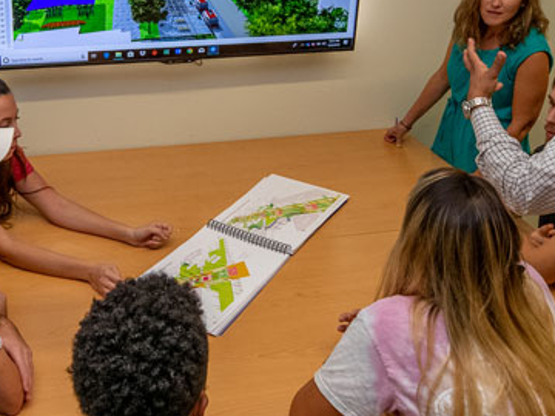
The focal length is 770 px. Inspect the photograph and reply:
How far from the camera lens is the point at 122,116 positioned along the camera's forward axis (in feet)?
9.55

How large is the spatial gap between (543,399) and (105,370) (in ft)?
2.50

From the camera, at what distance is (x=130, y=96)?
2.88 metres

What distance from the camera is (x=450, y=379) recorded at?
1.36 m

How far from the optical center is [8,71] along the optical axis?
8.95 ft

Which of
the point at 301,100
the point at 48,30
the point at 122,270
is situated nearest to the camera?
the point at 122,270

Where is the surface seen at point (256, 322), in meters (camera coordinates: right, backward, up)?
(-0.05, -1.91, -0.28)

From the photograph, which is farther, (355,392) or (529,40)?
(529,40)

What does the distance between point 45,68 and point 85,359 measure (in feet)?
6.09

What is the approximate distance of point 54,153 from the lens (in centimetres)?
287

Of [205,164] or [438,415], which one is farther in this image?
[205,164]

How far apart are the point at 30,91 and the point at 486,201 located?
1900 millimetres

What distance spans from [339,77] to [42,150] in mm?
1209

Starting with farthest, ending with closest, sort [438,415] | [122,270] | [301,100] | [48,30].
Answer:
1. [301,100]
2. [48,30]
3. [122,270]
4. [438,415]

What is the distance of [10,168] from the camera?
2.27m

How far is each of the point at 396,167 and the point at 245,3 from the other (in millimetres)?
811

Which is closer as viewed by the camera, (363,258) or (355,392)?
(355,392)

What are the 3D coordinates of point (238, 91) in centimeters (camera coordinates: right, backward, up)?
(-16, -302, 46)

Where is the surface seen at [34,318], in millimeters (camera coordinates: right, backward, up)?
(-596, -1877, -269)

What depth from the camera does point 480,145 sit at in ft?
6.60

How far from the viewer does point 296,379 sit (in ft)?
5.71

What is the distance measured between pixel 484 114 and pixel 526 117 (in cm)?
74

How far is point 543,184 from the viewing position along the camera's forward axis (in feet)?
5.95
